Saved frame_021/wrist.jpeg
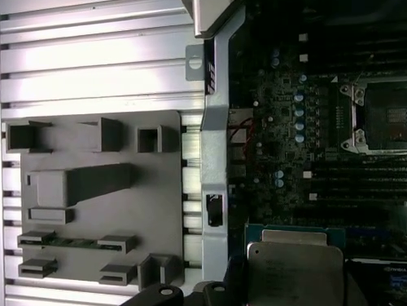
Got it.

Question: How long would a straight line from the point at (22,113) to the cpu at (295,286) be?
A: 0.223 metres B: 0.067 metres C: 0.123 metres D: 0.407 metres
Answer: D

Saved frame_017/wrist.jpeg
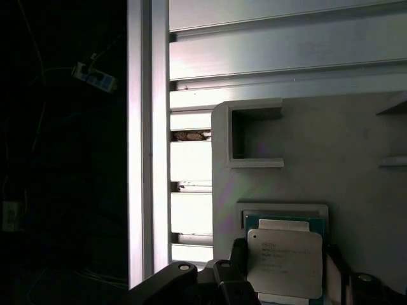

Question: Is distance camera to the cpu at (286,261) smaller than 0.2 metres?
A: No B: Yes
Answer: B

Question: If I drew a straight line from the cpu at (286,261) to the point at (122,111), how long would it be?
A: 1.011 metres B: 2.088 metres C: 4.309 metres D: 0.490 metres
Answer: A

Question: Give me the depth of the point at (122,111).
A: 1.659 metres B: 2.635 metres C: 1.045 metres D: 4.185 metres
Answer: C

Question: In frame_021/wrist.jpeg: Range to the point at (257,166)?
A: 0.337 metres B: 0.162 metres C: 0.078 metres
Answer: A

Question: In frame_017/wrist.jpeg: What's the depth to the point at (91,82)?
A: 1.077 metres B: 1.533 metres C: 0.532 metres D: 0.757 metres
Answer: A

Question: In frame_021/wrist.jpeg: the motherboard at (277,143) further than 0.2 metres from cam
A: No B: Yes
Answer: B

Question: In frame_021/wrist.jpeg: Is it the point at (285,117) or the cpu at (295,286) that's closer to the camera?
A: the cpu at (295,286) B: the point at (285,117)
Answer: A

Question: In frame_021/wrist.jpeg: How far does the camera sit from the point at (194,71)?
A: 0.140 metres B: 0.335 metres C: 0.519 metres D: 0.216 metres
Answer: D

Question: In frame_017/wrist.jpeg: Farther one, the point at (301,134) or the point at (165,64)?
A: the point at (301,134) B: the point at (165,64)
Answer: B

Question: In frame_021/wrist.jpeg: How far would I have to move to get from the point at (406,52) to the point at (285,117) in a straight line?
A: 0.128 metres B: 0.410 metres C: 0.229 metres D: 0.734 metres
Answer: A

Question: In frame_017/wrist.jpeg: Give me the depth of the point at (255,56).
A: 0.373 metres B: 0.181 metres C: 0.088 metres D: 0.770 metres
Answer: B

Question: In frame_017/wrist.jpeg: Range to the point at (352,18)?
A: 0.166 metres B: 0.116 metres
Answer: A

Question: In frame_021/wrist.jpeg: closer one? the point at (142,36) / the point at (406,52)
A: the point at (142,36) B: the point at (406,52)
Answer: B

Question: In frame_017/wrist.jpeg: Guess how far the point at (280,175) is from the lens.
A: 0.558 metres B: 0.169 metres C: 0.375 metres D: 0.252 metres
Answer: B

